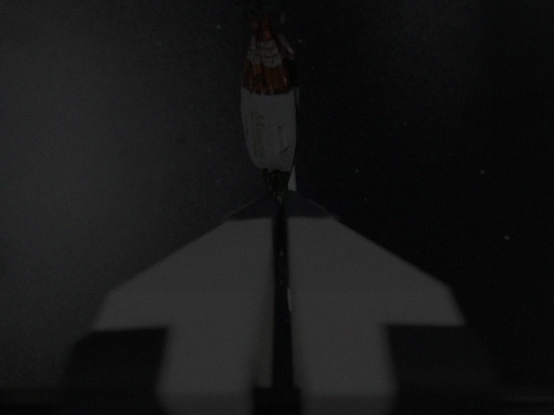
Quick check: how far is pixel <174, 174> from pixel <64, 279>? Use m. 0.097 m
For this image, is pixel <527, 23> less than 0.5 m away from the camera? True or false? True
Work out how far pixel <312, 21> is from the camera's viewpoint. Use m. 0.348 m
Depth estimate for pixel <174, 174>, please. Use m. 0.349 m
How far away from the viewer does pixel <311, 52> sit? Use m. 0.347 m
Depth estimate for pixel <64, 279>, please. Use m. 0.351 m
